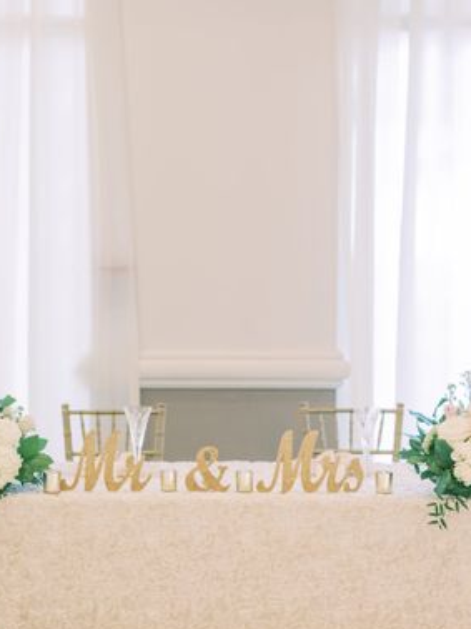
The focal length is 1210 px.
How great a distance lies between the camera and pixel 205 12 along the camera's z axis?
494 cm

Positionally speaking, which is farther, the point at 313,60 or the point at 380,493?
the point at 313,60

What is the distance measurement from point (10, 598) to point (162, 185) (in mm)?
2394

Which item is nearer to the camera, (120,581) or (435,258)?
(120,581)

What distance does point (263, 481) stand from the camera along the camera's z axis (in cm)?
308

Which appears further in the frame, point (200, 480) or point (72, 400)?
point (72, 400)

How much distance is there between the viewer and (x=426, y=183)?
5019mm

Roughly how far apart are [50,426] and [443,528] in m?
2.36

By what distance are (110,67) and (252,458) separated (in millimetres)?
1671

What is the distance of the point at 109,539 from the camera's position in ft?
9.47

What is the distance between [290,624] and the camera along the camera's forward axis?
9.43ft

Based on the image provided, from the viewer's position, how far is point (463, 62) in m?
5.06

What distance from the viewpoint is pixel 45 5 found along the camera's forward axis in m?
5.01

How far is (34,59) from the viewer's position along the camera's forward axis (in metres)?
4.97

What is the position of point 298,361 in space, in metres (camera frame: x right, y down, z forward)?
(0.25, 0.19, 4.87)

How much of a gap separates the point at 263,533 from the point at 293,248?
222 centimetres

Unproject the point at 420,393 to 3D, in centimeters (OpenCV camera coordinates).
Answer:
(76, 32, 497)

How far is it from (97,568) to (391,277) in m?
2.63

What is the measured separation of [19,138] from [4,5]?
0.54 meters

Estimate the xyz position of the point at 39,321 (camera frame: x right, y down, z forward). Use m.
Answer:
(-0.80, 0.03, 4.93)

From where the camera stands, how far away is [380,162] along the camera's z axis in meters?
5.17
